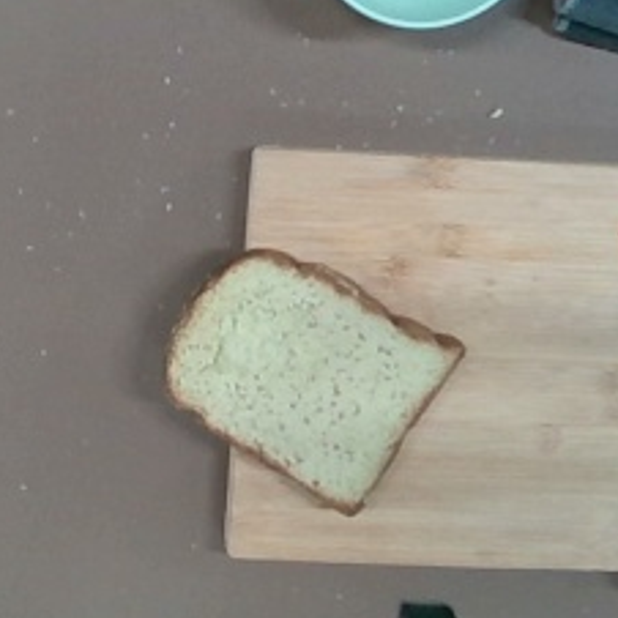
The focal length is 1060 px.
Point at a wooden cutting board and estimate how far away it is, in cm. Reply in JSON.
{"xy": [520, 468], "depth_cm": 60.4}
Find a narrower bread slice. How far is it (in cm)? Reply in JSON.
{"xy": [288, 359], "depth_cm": 56.7}
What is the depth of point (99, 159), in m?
0.577
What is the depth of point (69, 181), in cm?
57.9
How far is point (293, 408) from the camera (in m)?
0.573
